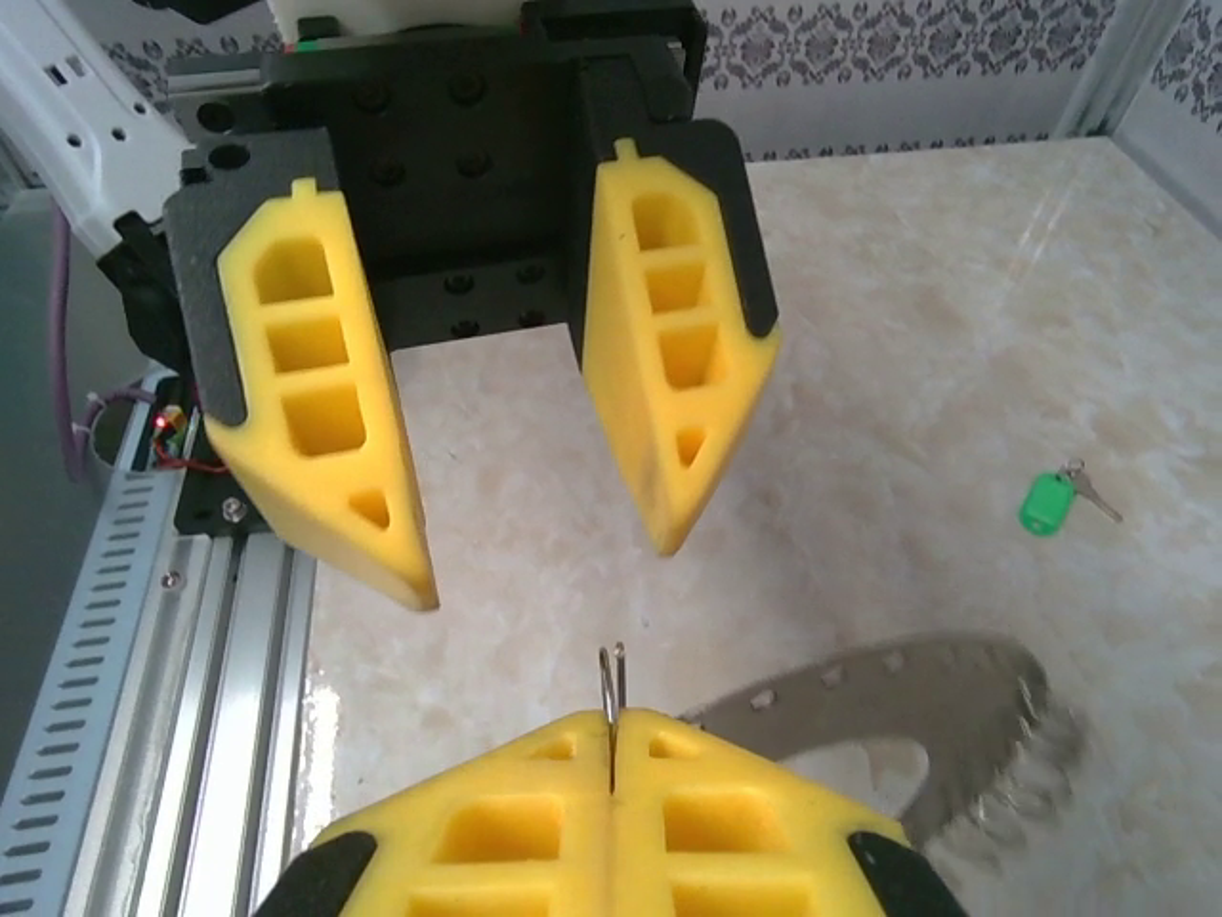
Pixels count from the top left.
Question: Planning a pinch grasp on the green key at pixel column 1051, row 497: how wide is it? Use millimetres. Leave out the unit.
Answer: 25

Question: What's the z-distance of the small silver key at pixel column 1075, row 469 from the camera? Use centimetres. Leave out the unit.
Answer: 46

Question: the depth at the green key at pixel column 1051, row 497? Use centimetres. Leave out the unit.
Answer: 44

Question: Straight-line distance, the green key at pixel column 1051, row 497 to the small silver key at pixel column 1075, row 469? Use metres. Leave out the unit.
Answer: 0.04

